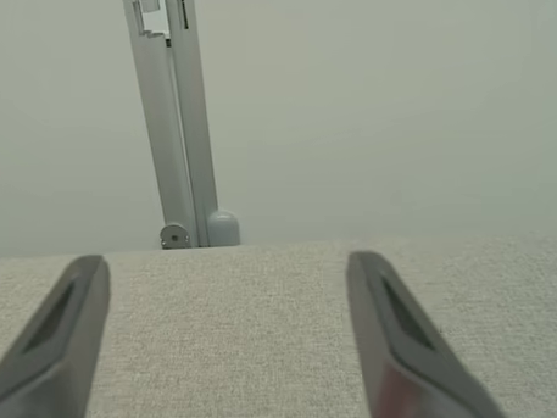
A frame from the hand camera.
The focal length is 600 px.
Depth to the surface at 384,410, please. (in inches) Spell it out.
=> four inches
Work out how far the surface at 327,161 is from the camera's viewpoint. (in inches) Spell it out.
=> twenty-eight inches
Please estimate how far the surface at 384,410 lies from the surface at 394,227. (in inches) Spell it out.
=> twenty-six inches
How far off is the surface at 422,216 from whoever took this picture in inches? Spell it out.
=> twenty-nine inches
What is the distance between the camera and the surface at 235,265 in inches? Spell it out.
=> sixteen inches
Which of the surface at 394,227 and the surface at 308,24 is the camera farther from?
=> the surface at 394,227
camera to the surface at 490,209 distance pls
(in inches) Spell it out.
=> twenty-nine inches
